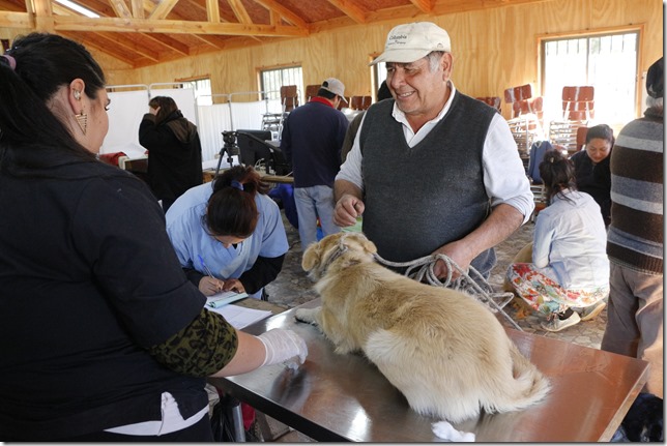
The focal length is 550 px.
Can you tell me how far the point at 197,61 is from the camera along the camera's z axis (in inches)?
684

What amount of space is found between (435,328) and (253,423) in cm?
156

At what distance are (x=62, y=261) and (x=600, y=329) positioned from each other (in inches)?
150

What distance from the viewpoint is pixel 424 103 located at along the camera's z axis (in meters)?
2.03

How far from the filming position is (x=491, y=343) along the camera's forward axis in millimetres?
1301

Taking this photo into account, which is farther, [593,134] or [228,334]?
[593,134]

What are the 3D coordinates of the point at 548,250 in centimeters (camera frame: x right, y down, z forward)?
(151, 20, 384)

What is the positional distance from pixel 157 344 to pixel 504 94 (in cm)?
1036

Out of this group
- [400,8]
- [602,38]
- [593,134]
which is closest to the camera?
[593,134]

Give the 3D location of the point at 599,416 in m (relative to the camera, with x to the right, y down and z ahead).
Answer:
(0.64, 0.47, 1.32)

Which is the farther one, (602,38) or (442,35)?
(602,38)

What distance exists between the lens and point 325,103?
5234 mm

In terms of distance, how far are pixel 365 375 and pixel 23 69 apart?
112cm

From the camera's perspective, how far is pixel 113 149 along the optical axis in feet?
28.0

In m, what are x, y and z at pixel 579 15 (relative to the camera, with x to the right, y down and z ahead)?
(4.28, -3.63, 9.50)

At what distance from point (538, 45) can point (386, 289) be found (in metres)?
9.98

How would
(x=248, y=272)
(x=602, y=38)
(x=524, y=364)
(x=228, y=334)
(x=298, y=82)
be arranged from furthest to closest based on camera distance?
(x=298, y=82) → (x=602, y=38) → (x=248, y=272) → (x=524, y=364) → (x=228, y=334)

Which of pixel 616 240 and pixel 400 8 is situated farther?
pixel 400 8

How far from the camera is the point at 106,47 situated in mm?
18562

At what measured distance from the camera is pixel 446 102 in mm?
2053

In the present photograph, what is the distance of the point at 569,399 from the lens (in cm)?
139

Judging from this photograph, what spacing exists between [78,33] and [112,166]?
62.5 ft

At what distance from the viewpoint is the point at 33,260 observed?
99 cm
